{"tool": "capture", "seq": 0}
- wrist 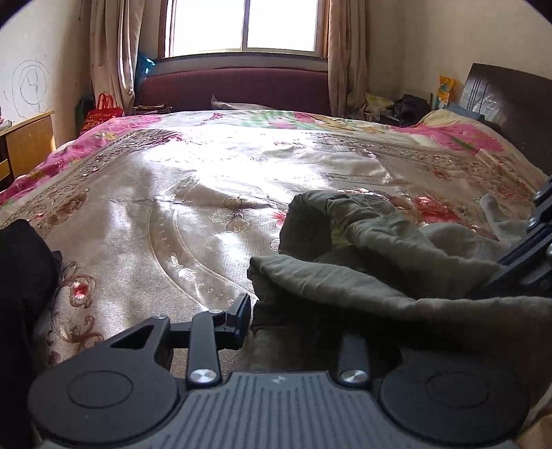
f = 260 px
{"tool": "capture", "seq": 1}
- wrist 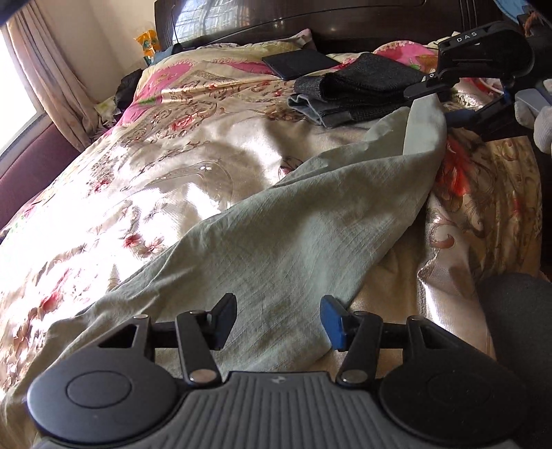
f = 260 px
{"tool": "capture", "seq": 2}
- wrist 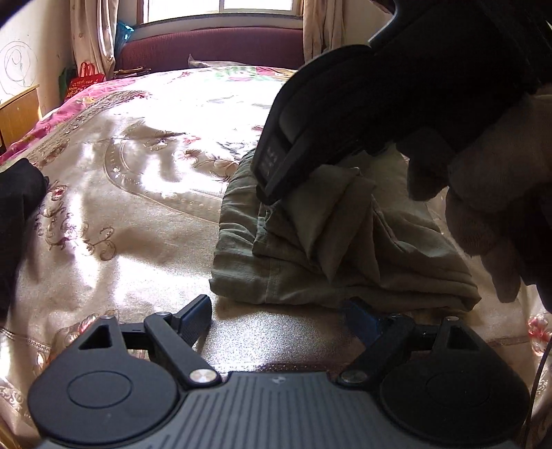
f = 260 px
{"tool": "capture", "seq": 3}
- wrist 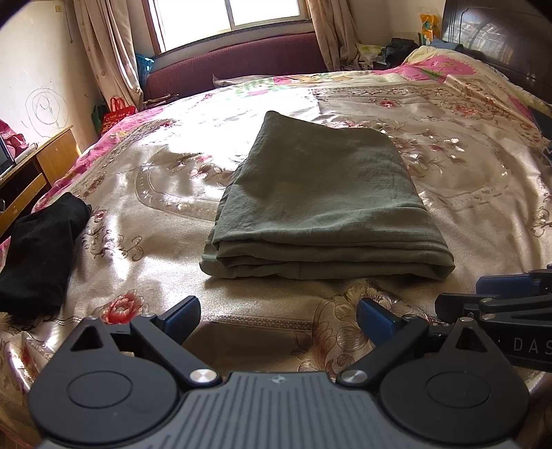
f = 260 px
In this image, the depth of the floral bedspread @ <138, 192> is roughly 39cm.
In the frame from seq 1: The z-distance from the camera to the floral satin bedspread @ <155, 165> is 45cm.
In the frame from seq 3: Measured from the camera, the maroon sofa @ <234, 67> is 178cm away.
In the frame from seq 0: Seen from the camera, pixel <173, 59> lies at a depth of 163cm.
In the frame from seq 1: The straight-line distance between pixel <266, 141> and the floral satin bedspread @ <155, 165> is 25cm.
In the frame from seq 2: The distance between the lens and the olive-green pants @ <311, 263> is 16cm.
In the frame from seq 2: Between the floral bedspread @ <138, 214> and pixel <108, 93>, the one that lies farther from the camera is pixel <108, 93>.
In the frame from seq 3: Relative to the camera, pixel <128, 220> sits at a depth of 33cm.
